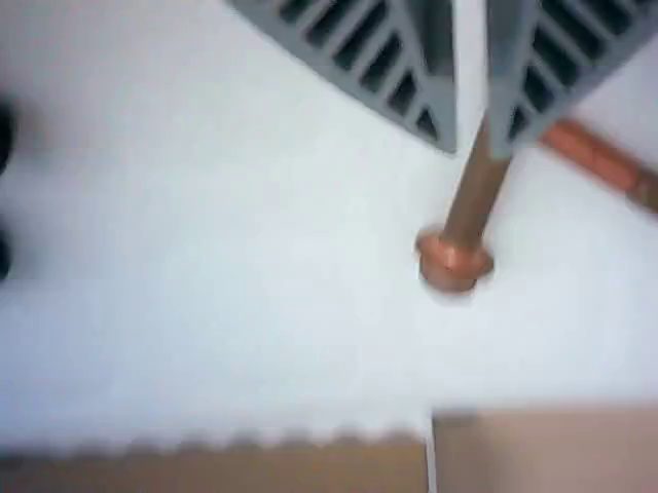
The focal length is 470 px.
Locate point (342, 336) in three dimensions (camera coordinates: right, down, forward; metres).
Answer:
(0.012, 0.045, 0.220)

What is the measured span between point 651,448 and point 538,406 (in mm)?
49

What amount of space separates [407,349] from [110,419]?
0.131 meters

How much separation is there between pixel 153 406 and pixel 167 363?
0.061ft

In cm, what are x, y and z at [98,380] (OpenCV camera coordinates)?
(-9.4, 6.0, 20.1)

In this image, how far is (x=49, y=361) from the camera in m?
0.204

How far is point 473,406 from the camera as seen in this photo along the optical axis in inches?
8.08

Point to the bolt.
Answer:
[475, 200]

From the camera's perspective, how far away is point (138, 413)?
0.195 metres

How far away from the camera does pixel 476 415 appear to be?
203 mm

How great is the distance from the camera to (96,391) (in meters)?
0.198

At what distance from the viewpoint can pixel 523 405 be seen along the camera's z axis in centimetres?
20.7

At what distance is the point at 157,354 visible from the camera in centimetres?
20.9

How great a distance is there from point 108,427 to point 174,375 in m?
0.031

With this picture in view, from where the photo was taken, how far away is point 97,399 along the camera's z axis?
0.197m
